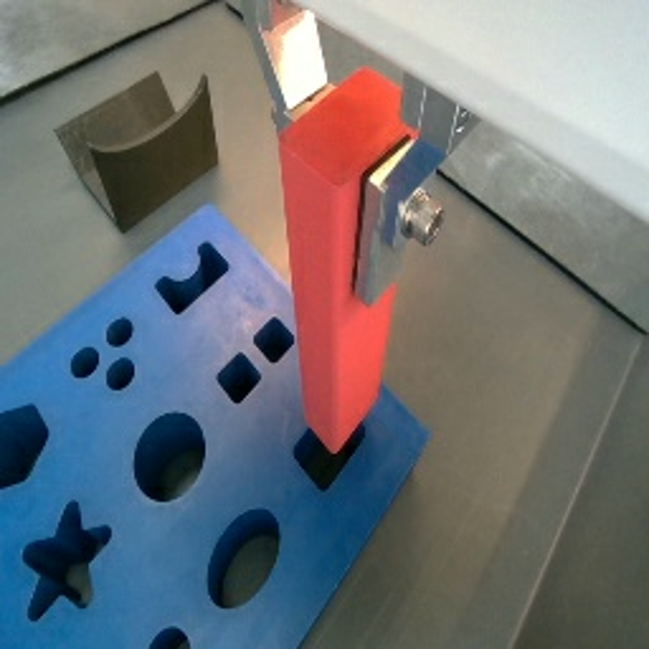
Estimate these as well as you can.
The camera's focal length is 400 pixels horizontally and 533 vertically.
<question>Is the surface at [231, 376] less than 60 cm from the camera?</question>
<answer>yes</answer>
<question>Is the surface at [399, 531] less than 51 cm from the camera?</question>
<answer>yes</answer>
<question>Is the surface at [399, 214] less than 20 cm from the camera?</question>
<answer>yes</answer>
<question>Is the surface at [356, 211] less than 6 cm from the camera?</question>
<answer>no</answer>
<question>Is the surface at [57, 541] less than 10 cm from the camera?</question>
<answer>no</answer>
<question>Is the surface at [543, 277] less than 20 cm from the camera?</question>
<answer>no</answer>
